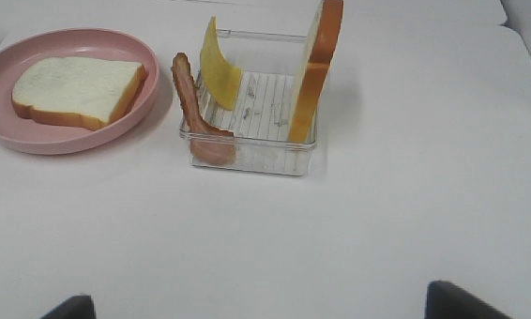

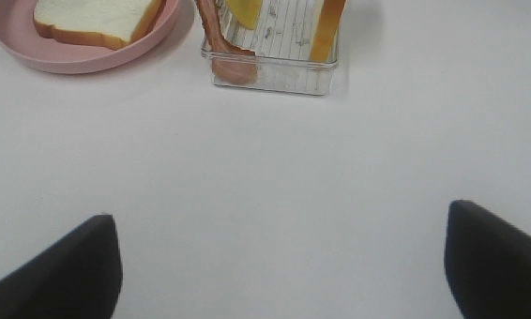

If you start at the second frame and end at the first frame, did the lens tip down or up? Up
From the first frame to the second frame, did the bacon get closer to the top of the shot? Yes
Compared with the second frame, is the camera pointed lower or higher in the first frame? Higher
